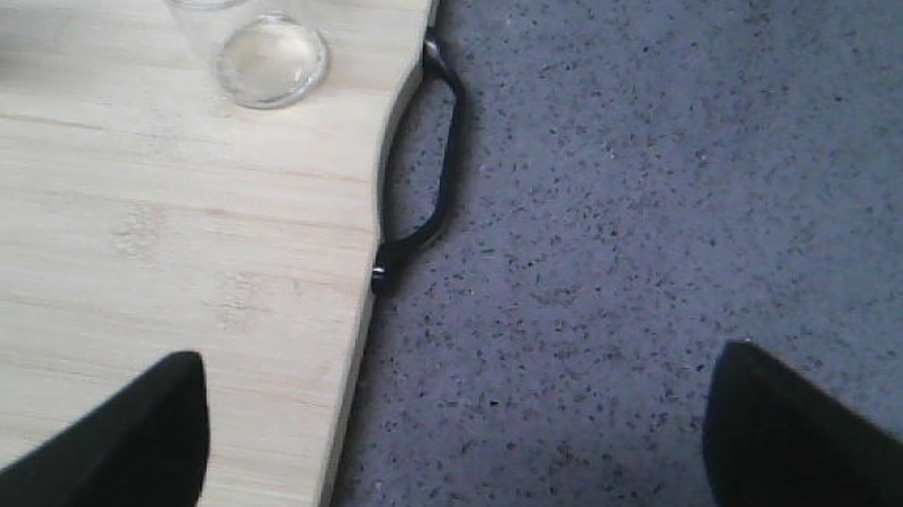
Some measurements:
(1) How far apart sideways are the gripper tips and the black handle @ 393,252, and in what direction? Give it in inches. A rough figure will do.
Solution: left 1
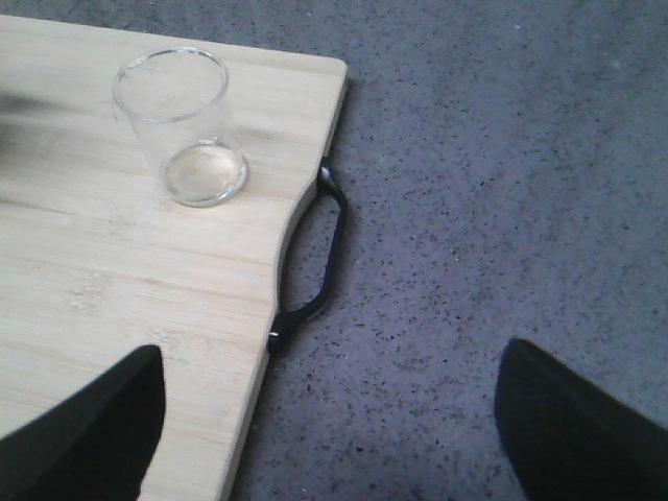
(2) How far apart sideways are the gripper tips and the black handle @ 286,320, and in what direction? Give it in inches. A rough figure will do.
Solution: left 1
